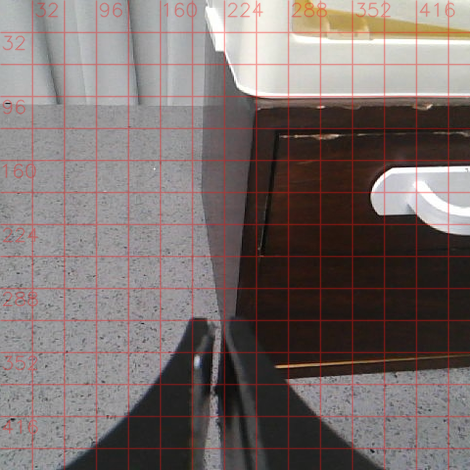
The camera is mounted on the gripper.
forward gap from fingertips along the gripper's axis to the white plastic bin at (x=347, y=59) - 5.7 in
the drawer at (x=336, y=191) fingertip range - 6.6 in
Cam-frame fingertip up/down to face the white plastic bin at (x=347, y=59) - up
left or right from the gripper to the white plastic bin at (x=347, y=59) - right
